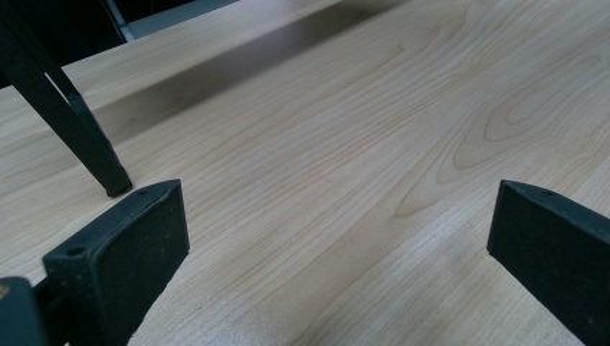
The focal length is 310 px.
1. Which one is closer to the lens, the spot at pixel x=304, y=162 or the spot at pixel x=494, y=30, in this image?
the spot at pixel x=304, y=162
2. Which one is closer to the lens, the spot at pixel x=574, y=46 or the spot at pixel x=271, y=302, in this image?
the spot at pixel x=271, y=302
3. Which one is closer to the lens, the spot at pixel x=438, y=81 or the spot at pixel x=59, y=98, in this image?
the spot at pixel x=59, y=98
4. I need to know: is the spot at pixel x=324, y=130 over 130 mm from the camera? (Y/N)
Y
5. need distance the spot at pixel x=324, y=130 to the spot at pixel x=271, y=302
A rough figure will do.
approx. 114 mm
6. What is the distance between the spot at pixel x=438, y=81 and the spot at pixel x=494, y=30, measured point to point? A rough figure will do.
approx. 99 mm
